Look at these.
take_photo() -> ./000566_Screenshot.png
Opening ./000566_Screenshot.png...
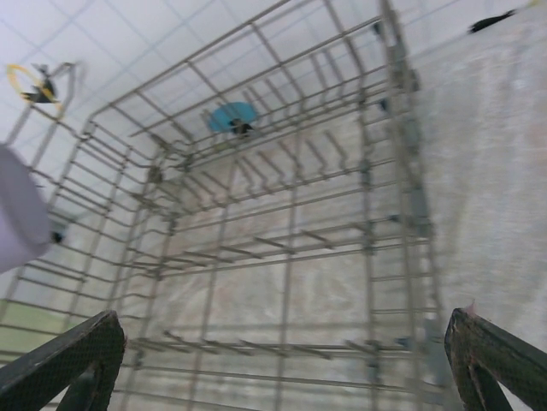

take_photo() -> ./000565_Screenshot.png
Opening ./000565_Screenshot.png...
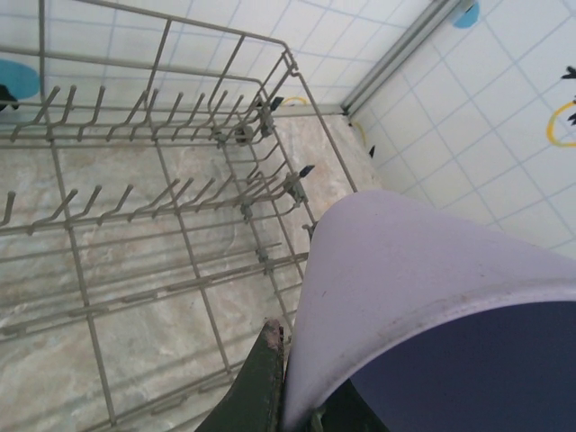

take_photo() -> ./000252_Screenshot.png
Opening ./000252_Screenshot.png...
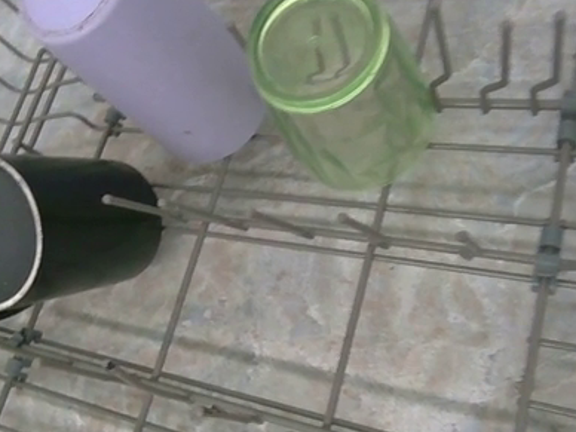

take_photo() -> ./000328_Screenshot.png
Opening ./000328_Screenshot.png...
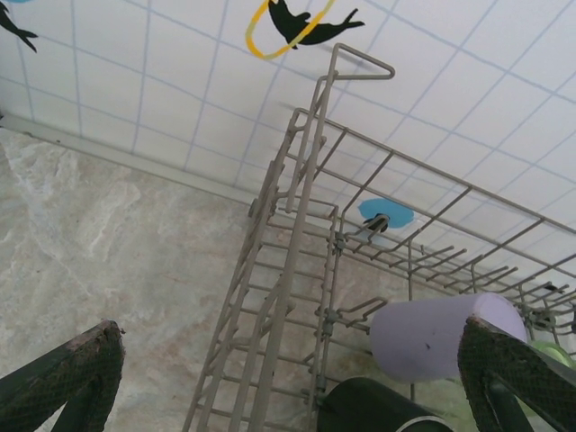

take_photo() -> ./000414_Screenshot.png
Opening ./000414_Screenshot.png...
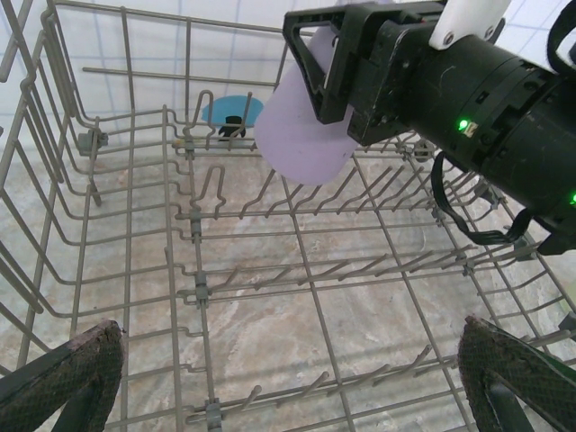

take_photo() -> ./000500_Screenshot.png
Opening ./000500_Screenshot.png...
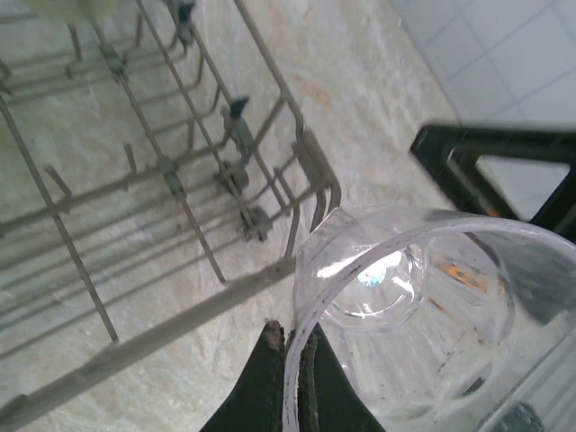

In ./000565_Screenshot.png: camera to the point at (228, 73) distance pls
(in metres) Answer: ~0.536 meters
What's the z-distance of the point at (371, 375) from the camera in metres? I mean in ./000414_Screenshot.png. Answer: ~0.331 meters
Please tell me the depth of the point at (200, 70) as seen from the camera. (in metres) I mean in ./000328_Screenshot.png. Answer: ~0.393 meters
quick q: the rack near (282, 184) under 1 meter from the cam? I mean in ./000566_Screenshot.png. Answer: yes
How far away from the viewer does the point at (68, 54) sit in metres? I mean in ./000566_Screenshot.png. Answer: ~0.479 meters
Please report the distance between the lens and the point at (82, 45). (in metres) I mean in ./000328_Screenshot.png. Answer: ~0.383 meters
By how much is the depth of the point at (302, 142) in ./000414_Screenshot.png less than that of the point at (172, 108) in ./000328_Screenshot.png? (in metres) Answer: 0.175 meters
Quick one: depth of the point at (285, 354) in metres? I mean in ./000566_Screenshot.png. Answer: ~0.350 meters
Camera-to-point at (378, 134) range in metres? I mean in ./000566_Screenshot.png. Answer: ~0.418 meters
